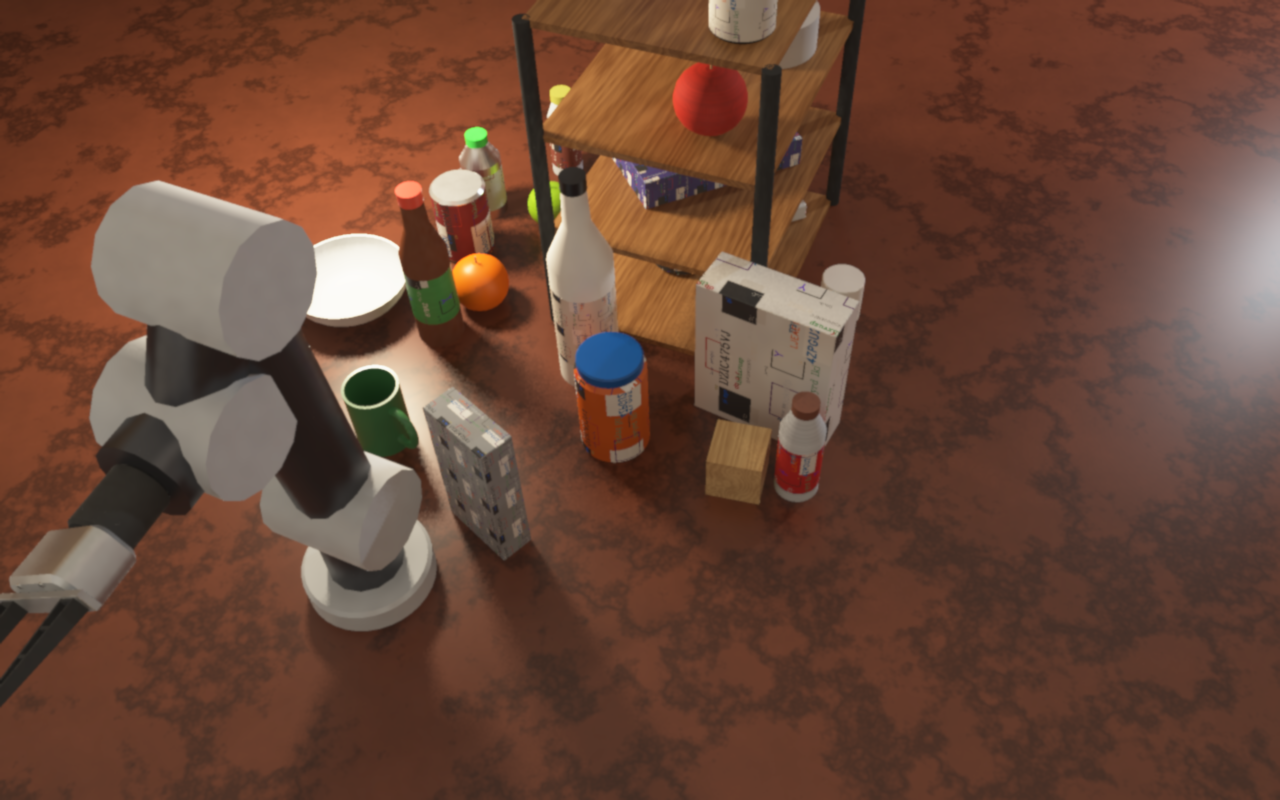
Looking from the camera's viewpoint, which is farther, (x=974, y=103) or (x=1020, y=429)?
(x=974, y=103)

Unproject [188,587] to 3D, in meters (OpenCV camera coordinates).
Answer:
(-0.492, 0.204, 1.206)

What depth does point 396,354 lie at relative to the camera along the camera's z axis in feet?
4.67

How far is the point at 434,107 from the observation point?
5.823 ft

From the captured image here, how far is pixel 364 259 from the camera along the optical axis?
4.979 feet

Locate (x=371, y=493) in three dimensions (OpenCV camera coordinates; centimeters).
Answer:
(-25.3, 8.8, 104.2)

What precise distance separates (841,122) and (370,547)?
845mm

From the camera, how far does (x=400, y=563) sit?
1.17 m

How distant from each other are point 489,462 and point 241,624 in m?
0.34

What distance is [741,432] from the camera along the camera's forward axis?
124.3 cm

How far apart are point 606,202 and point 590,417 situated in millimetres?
297

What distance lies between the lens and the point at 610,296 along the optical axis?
1278 millimetres

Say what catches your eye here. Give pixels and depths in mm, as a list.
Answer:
- jar [612,396]: 1202 mm
- bottle [800,449]: 1182 mm

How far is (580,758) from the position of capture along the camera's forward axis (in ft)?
3.50

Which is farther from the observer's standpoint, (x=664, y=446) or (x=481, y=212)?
(x=481, y=212)

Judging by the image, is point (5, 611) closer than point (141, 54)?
Yes

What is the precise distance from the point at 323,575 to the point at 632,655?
33.7 centimetres

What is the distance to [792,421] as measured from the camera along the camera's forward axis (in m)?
1.17
